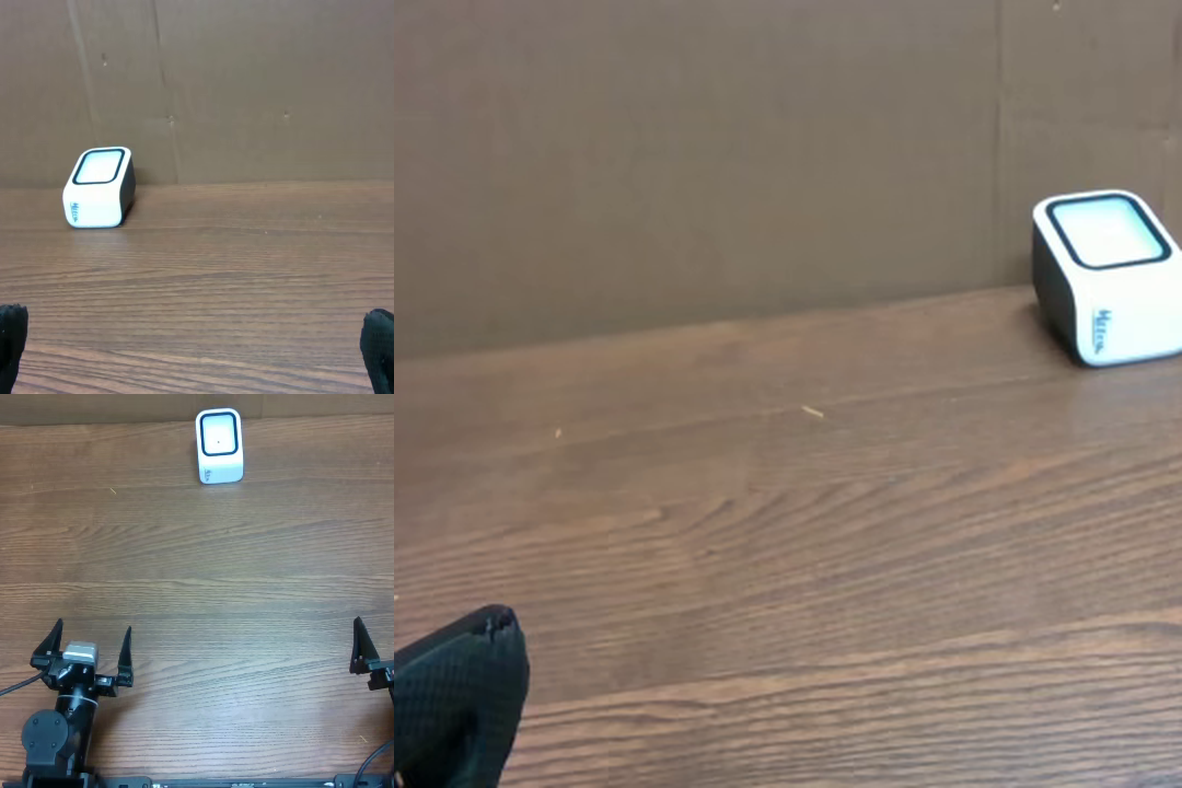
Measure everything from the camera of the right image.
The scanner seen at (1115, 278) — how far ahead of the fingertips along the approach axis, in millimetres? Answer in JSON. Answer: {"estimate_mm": 395}
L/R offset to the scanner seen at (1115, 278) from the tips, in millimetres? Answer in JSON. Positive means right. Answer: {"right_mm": 151}
